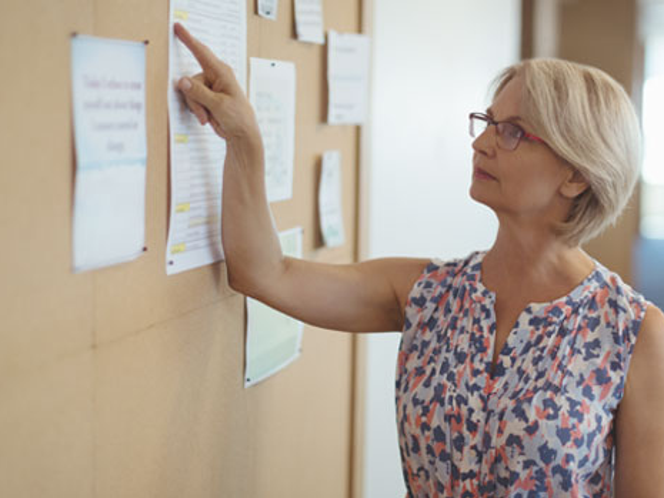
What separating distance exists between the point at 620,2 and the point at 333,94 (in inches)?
240

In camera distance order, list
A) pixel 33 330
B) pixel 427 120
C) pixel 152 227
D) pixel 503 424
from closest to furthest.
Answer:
1. pixel 33 330
2. pixel 152 227
3. pixel 503 424
4. pixel 427 120

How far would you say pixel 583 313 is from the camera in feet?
5.54

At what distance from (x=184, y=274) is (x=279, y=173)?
1.23 feet

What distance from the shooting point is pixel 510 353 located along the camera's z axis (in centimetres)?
169

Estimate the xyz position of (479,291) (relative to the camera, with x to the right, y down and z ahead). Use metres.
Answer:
(0.25, 0.07, 1.77)

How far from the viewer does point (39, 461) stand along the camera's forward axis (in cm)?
115

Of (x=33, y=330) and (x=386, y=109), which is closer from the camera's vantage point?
(x=33, y=330)

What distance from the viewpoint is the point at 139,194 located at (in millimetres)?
1330

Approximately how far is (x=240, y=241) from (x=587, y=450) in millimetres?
643

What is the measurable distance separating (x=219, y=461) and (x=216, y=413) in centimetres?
9

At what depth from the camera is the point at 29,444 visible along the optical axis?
1.12m

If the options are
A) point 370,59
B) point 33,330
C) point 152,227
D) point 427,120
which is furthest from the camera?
point 427,120

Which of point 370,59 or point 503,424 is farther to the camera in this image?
point 370,59

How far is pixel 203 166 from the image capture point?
5.00 ft

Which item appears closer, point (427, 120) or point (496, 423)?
point (496, 423)

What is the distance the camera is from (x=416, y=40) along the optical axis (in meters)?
2.92

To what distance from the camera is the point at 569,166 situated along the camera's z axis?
170 centimetres

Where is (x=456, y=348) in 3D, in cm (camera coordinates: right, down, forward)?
(21, 17, 173)

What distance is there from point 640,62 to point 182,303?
42.0 feet

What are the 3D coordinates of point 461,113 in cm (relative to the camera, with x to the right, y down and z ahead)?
(48, -50, 375)

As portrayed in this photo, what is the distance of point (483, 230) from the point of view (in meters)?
4.42

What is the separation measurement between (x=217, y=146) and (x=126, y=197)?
0.31 meters
